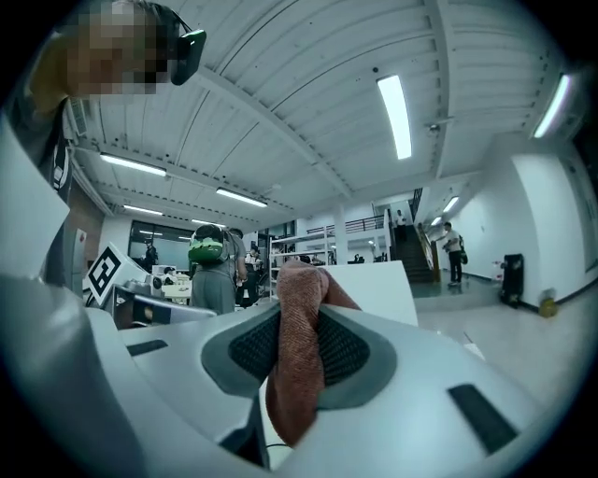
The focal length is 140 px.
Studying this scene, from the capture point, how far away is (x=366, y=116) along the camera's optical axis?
1.414 metres

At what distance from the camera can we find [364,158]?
223.8 cm

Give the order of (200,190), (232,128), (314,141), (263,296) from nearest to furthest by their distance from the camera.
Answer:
(232,128)
(314,141)
(200,190)
(263,296)

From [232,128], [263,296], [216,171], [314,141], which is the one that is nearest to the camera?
[232,128]

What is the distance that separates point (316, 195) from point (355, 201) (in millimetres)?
1046

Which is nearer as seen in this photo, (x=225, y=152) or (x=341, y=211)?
(x=225, y=152)

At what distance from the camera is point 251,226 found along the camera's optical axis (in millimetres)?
4990

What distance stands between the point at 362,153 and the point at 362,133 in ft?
1.452

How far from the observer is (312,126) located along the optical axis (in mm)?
1662

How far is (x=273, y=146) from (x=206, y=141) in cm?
107.5

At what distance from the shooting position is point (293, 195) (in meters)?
3.696

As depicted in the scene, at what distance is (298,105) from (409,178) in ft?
9.138

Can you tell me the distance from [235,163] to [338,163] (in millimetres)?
1939

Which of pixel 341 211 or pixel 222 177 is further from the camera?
pixel 341 211

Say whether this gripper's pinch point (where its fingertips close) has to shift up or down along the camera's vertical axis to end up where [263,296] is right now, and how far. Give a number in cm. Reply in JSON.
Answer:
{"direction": "down", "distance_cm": 201.4}

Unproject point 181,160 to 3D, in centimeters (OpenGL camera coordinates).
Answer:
(-222.0, 141.4, -198.3)

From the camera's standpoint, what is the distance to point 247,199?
9.584 ft

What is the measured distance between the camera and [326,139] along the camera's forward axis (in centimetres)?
188.8

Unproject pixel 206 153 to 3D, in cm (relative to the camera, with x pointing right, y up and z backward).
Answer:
(-161.8, 142.3, -197.6)

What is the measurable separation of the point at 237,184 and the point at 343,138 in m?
2.455

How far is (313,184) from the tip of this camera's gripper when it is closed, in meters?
3.334

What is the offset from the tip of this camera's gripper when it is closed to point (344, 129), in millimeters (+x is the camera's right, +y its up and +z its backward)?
(634, 1564, -1566)

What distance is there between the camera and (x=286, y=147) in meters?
2.054

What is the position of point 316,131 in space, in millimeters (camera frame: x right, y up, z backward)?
(230, 1493, -1736)

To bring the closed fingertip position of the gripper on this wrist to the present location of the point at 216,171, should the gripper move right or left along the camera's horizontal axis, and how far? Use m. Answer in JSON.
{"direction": "left", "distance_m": 1.705}

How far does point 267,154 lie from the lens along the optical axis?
2.194 metres

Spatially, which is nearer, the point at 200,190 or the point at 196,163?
the point at 196,163
